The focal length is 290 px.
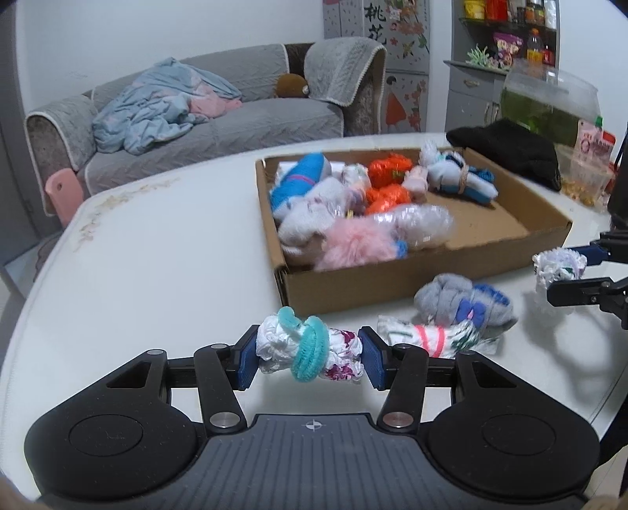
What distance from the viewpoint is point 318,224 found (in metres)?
0.223

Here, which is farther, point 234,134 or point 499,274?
point 234,134

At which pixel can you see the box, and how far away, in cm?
(353, 283), 19.4 cm

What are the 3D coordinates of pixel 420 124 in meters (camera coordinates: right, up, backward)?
(0.665, 0.869, -1.600)

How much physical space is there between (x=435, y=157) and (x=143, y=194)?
0.453 metres

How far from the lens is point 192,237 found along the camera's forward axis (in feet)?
1.019

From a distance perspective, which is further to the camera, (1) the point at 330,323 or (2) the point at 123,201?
(2) the point at 123,201

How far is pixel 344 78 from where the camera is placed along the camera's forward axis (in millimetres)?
1074

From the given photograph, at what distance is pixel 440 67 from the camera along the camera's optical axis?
4.323ft

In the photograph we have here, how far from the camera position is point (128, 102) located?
1.012m

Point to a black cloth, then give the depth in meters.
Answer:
(510,153), 0.440 meters

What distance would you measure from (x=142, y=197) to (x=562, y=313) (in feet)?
1.871

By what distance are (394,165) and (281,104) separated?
116.9cm

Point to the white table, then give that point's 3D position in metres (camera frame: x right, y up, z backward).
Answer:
[156, 254], at (-0.172, 0.009, -0.288)

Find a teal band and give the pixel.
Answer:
[310,349]

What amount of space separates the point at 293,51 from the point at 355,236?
5.614 feet

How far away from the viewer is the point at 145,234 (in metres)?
0.322

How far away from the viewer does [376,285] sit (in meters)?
0.200

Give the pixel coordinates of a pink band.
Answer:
(440, 341)

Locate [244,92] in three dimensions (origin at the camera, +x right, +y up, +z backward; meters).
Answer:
(-0.393, 0.958, -1.415)

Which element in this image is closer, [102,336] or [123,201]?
[102,336]

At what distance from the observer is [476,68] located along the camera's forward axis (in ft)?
3.623
